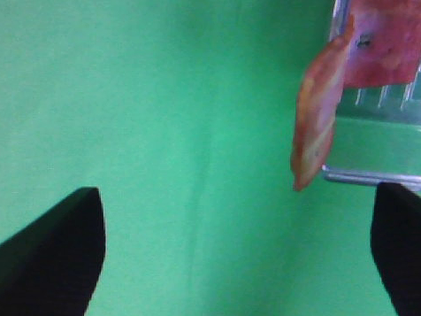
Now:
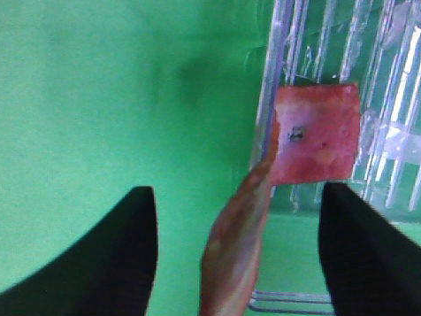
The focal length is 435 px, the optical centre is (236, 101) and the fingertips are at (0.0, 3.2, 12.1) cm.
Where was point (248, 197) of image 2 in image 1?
[333, 55]
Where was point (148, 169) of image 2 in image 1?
[231, 74]
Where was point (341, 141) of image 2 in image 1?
[406, 47]
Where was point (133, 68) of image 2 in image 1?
out of view
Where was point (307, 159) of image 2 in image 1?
[373, 64]
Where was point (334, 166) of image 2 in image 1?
[399, 71]
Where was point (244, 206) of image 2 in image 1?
[329, 63]
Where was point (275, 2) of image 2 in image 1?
out of view
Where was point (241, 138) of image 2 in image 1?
[312, 47]
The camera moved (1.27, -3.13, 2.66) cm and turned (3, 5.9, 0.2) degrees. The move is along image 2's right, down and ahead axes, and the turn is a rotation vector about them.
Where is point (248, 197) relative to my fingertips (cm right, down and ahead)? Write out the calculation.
Match in image 1: (333, 55)
Lens distortion: small
Without the rotation = (333, 55) rotated by (-3, -5.9, -0.2) degrees = (286, 78)
Parallax in y = 78 - 197 = -119 px
Pixels from centre = 78 - 101 = -23 px
Depth = (focal length * move down - pixels from centre * move ahead) / parallax = (435 * (-3.13) - (-23) * 2.66) / (-119) = (-1361.55 - (-61.18)) / (-119) = -1300.37 / (-119) = 10.9 cm
Right of the camera = (x - centre x) * depth / focal length = (248 - 236) * 10.9 / 435 = 0.3 cm
Down from the camera = (y - centre y) * depth / focal length = (197 - 101) * 10.9 / 435 = 2.4 cm
Offset = (right, down, depth) - fingertips = (0.3, 2.4, 10.9) - (0.0, 3.2, 12.1) = (0.3, -0.8, -1.2) cm
Between the fingers? maybe
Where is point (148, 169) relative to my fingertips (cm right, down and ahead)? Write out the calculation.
Match in image 1: (231, 74)
Lens distortion: small
Without the rotation = (231, 74) rotated by (-3, -5.9, -0.2) degrees = (186, 97)
Parallax in y = 97 - 169 = -72 px
Pixels from centre = 97 - 101 = -4 px
Depth = (focal length * move down - pixels from centre * move ahead) / parallax = (435 * (-3.13) - (-4) * 2.66) / (-72) = (-1361.55 - (-10.64)) / (-72) = -1350.91 / (-72) = 18.8 cm
Right of the camera = (x - centre x) * depth / focal length = (148 - 236) * 18.8 / 435 = -3.8 cm
Down from the camera = (y - centre y) * depth / focal length = (169 - 101) * 18.8 / 435 = 2.9 cm
Offset = (right, down, depth) - fingertips = (-3.8, 2.9, 18.8) - (0.0, 3.2, 12.1) = (-3.8, -0.3, 6.7) cm
Between the fingers? no
